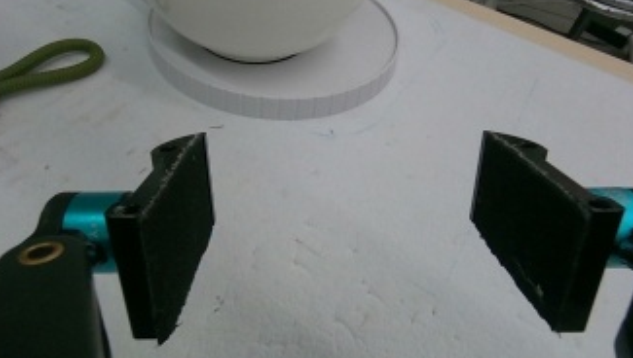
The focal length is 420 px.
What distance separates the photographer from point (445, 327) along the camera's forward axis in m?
0.172

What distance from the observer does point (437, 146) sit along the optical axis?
0.796ft

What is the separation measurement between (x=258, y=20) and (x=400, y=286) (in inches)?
5.52

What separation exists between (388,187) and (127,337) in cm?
13.5

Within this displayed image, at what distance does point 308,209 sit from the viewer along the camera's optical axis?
20.3cm

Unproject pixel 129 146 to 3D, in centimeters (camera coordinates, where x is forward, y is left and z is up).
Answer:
(21.4, 9.5, 1.6)

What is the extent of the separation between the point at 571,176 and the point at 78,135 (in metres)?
0.268

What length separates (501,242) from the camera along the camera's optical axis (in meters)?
0.102

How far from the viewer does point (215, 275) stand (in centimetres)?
17.4

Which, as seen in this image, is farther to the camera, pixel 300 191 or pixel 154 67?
pixel 154 67

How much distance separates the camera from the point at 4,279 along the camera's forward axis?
61mm

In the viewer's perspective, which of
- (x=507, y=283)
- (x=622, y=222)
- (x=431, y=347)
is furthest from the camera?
(x=507, y=283)

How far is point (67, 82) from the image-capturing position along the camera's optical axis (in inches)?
9.40

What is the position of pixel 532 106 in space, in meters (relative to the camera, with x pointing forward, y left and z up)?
(0.279, -0.142, 0.048)

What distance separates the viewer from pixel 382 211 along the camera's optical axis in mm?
207

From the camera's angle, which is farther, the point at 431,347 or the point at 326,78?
the point at 326,78

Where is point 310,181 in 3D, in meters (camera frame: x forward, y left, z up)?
(0.214, 0.003, -0.001)

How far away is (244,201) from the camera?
0.201 m

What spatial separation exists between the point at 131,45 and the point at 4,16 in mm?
89

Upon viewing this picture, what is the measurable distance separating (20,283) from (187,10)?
17.5 cm

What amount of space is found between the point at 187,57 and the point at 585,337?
243 mm

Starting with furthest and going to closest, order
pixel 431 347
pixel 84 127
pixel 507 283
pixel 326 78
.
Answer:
1. pixel 326 78
2. pixel 84 127
3. pixel 507 283
4. pixel 431 347

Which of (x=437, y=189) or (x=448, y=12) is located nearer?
(x=437, y=189)
